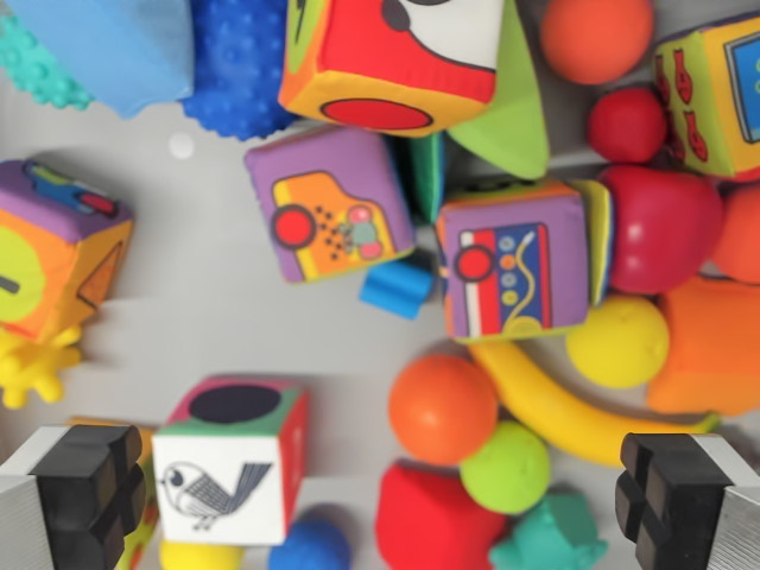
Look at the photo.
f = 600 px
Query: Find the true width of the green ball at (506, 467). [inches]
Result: Just about 2.4 inches.
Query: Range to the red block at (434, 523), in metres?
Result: Maybe 0.418 metres.
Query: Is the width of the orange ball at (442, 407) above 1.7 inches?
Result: Yes.
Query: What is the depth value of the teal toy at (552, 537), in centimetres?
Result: It's roughly 41.4 centimetres from the lens.
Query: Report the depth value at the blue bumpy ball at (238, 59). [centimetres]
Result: Roughly 30.6 centimetres from the viewpoint.
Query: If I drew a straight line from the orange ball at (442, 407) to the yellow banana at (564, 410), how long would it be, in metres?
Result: They're about 0.092 metres apart.
